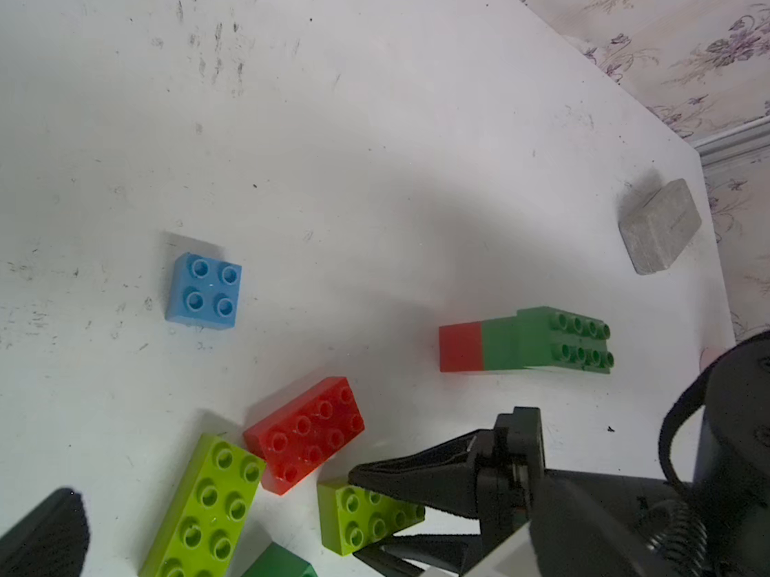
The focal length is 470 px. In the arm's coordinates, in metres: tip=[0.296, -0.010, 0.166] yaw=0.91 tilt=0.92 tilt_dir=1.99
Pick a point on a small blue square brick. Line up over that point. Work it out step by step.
Small blue square brick: at (202, 302)
Going straight down, the gripper lands at: (143, 449)
Error right in the image ≈ 0.016 m
Error up in the image ≈ 0.066 m
Image right, in the arm's axes = (cos(yaw), sin(yaw)) = (cos(0.91), sin(0.91)) = (0.614, 0.790)
Image up, in the arm's axes = (-sin(yaw), cos(yaw)) = (-0.790, 0.614)
Move = error right × image right + error up × image up = 0.016 × (0.614, 0.790) + 0.066 × (-0.790, 0.614) = (-0.042, 0.053) m
Goal = tip + move = (0.296, -0.010) + (-0.042, 0.053) = (0.254, 0.043) m
Length of the move = √((-0.042)² + 0.053²) = 0.068 m
Lined up to begin with (within 0.02 m)? 0.068 ≥ 0.02, so no
